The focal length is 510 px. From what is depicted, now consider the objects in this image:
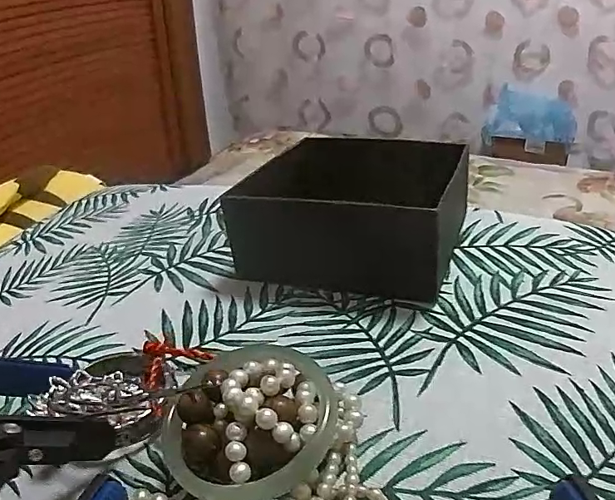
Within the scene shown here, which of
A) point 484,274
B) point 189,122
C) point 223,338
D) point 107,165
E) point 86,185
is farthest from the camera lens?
point 189,122

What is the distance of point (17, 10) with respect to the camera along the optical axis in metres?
0.888

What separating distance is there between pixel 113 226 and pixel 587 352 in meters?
0.388

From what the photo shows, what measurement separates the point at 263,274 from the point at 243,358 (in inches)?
4.37

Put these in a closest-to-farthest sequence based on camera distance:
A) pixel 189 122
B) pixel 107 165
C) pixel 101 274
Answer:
1. pixel 101 274
2. pixel 107 165
3. pixel 189 122

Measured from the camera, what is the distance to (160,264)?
1.175ft

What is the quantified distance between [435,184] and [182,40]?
1.362 metres

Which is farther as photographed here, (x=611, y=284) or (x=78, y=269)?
(x=78, y=269)

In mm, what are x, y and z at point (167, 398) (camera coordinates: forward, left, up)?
(204, 60, -61)

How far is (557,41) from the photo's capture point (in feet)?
5.841

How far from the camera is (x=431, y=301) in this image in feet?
0.898

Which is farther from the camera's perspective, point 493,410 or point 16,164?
point 16,164

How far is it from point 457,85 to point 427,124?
22.1 centimetres

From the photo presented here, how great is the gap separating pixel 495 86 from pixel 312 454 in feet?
6.892

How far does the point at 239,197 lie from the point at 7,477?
196 mm

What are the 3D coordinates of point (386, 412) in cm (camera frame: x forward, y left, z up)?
(20.8, -3.3, -6.8)

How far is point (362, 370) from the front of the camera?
23.4 cm

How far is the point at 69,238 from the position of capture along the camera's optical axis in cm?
43.6

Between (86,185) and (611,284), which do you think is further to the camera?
(86,185)

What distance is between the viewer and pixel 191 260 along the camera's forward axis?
356 millimetres

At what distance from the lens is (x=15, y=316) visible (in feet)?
1.055

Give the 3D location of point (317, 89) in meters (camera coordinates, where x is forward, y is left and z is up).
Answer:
(2.257, -0.036, 0.734)

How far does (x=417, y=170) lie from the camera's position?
368 millimetres
